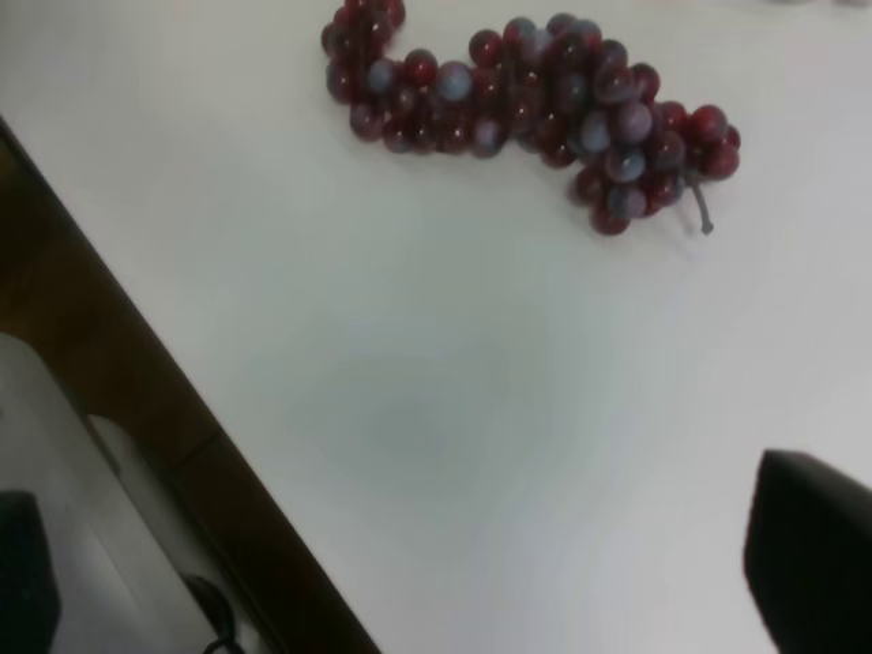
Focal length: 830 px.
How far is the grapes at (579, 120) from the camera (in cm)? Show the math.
Physical size ≈ 22.0 cm
Edges: (328, 23), (727, 178)
Apparent size = √((727 − 328)² + (178 − 23)²) = 428 px
Distance from the camera = focal length × physical size / apparent size = 830 × 22.0 / 428 = 42.7 cm
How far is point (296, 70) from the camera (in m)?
0.45
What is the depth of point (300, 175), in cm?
42.4
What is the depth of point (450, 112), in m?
0.41
